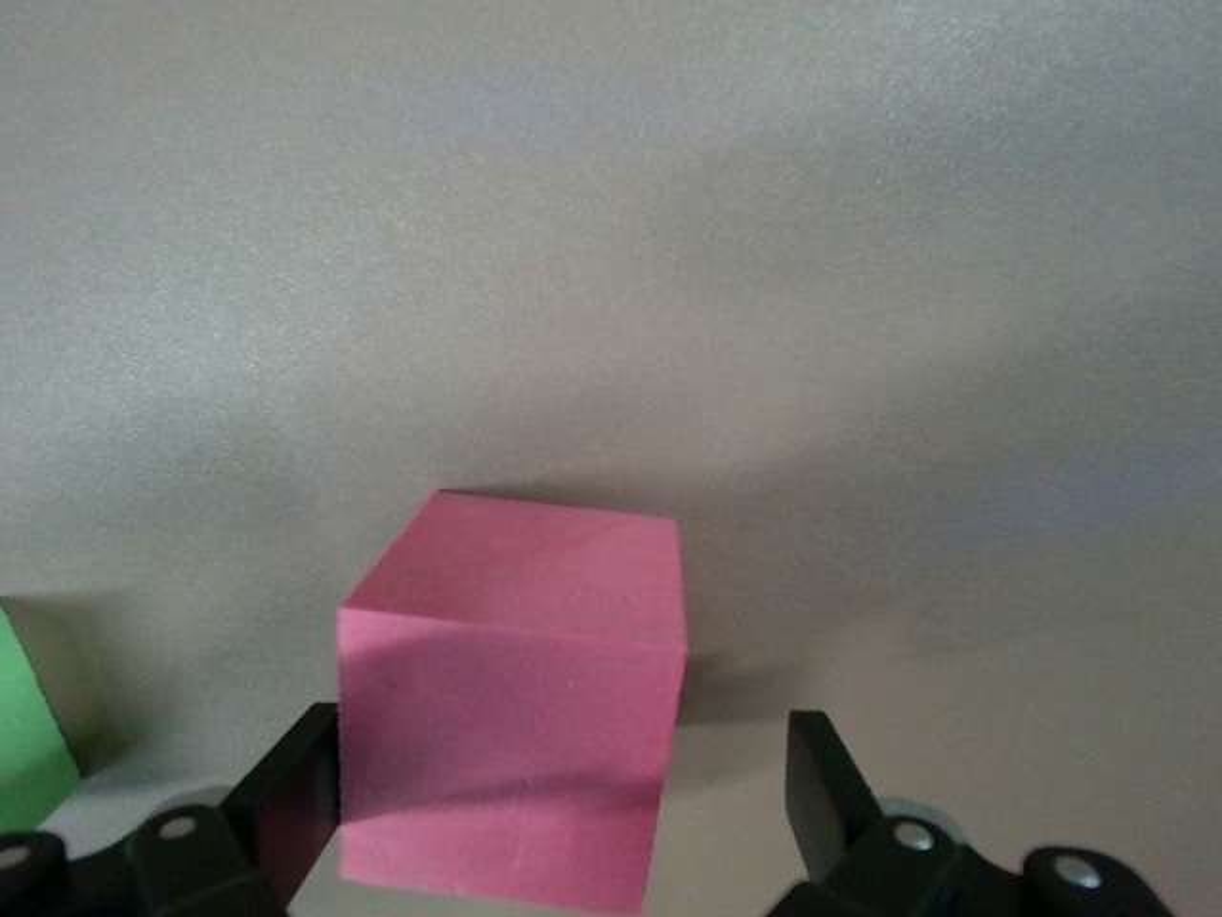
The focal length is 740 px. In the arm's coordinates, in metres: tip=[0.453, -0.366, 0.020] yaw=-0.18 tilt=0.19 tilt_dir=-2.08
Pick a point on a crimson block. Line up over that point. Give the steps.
Crimson block: at (512, 702)
Going straight down, the gripper lands at: (570, 746)
Error right in the image ≈ -0.006 m
Error up in the image ≈ 0.031 m
Image right, in the arm's axes = (cos(yaw), sin(yaw)) = (cos(-0.18), sin(-0.18)) = (0.984, -0.179)
Image up, in the arm's axes = (-sin(yaw), cos(yaw)) = (0.179, 0.984)
Move = error right × image right + error up × image up = -0.006 × (0.984, -0.179) + 0.031 × (0.179, 0.984) = (0.000, 0.032) m
Target = tip + move = (0.453, -0.366) + (0.000, 0.032) = (0.453, -0.334) m
Distance to move = √(0.000² + 0.032²) = 0.032 m
Already lined up (within 0.02 m)? 0.032 ≥ 0.02, so no
